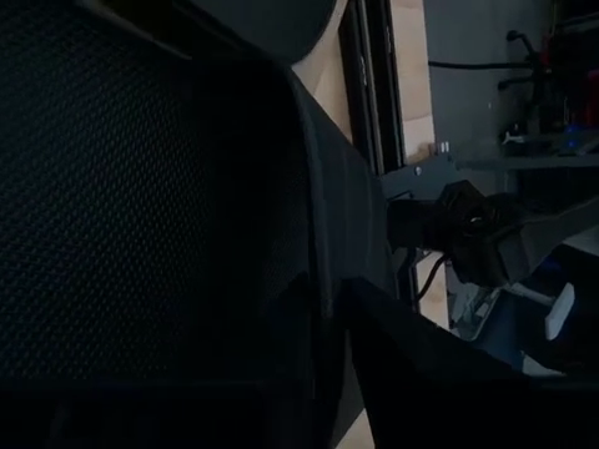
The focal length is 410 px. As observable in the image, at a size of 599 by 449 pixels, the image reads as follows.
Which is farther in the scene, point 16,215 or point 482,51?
point 482,51

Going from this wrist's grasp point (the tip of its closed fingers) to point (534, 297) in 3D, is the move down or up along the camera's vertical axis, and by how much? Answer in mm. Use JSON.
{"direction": "down", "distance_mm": 294}

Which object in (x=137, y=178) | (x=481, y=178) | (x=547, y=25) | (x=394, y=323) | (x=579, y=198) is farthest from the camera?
(x=547, y=25)

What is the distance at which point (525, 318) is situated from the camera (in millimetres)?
1875

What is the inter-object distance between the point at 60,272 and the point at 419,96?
50.8cm

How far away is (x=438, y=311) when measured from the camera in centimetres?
60.4

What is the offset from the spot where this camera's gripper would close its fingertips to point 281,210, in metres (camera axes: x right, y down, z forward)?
(-0.016, -0.026, 0.060)

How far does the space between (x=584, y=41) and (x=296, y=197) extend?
3601mm

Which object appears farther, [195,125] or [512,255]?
[512,255]

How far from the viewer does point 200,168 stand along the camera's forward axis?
16.0 cm

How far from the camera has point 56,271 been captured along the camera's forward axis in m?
0.126

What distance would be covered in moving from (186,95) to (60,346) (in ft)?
0.321

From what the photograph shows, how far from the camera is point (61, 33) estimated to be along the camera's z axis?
126mm

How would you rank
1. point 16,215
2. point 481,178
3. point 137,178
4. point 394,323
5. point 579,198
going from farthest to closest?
point 481,178 > point 579,198 > point 137,178 > point 16,215 > point 394,323

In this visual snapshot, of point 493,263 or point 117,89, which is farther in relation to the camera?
point 493,263

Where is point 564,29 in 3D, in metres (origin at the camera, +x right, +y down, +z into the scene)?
(1.971, -1.452, 3.012)

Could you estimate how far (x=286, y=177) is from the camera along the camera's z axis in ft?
0.555

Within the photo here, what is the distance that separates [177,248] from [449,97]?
97.34 inches

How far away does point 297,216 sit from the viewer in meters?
0.168

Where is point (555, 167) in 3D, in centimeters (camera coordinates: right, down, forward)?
(123.2, -27.2, 194.4)

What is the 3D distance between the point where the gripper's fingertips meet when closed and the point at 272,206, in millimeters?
69

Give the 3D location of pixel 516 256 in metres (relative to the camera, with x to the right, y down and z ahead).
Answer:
(0.198, 0.029, 0.369)

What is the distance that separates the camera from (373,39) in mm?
449

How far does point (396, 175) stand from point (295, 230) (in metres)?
0.332

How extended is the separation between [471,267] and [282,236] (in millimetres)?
283

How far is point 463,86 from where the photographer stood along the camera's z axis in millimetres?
2455

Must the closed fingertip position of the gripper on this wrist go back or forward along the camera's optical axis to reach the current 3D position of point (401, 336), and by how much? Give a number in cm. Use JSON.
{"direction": "back", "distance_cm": 3.8}
